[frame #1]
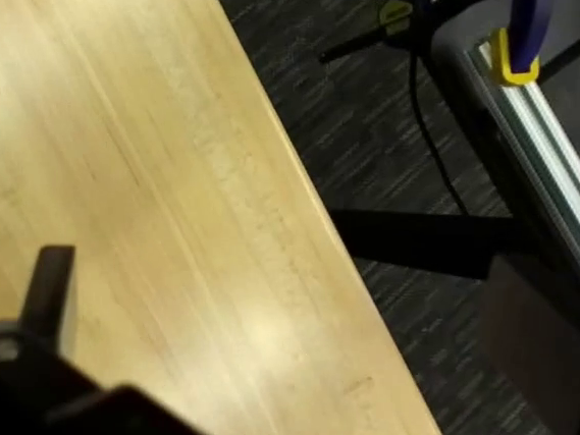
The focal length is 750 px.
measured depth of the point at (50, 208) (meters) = 0.41
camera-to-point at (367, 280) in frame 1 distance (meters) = 1.63
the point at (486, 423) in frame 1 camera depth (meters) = 1.75
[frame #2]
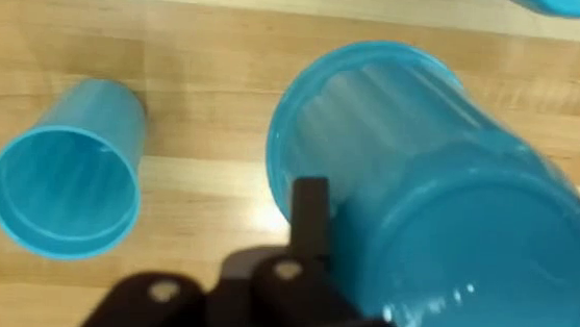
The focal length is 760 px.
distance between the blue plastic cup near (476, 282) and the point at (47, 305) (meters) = 0.46
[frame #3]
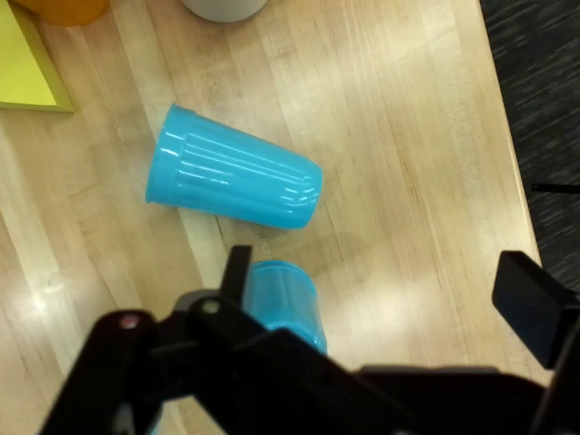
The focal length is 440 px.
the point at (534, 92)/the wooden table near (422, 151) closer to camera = wooden table near (422, 151)
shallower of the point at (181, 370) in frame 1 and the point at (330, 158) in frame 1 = point at (181, 370) in frame 1
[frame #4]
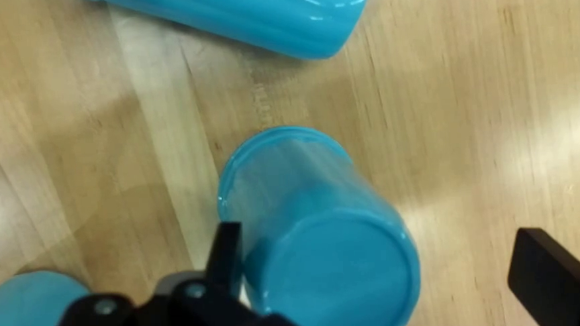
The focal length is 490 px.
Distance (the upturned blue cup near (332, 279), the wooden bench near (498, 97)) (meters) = 0.18
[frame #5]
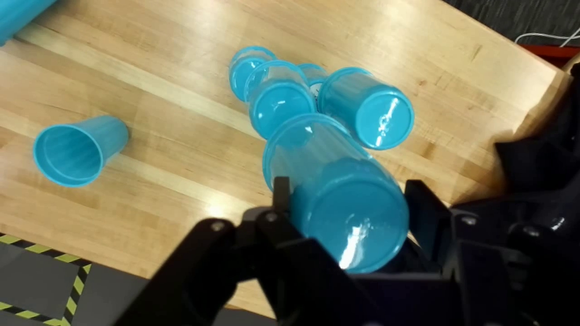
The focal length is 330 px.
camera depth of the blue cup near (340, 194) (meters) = 0.15
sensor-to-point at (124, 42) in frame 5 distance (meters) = 0.45
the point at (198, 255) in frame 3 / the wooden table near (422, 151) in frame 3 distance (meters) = 0.21
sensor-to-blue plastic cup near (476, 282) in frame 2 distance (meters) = 0.15
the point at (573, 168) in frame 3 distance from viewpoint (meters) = 1.46
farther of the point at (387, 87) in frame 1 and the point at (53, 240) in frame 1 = point at (387, 87) in frame 1
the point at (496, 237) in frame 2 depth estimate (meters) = 0.15
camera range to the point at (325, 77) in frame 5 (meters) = 0.38
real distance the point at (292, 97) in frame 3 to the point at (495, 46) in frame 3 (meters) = 1.30
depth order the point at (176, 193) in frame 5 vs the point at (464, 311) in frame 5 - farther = point at (176, 193) in frame 5
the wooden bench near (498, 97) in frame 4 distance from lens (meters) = 0.28
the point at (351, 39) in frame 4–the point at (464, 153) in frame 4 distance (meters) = 0.09
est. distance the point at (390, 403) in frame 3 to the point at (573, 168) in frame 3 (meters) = 1.68
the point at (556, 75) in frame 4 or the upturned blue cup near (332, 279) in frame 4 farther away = point at (556, 75) in frame 4
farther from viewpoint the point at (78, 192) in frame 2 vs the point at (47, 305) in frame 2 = point at (47, 305) in frame 2
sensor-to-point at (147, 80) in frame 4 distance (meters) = 0.25
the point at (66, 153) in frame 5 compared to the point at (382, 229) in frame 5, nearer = point at (382, 229) in frame 5
